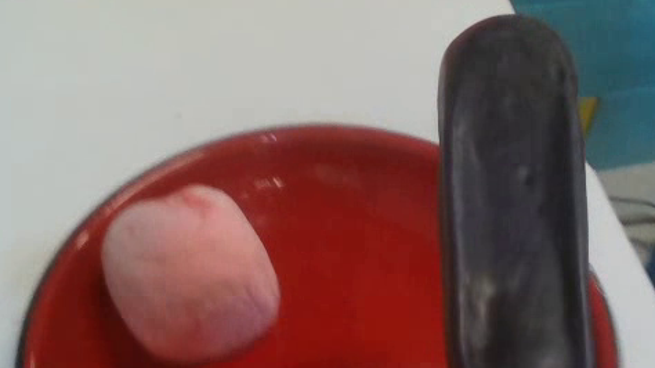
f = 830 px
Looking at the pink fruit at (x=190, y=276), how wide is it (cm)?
Around 6.5 cm, I'd say.
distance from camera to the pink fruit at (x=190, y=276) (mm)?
The depth is 332 mm.
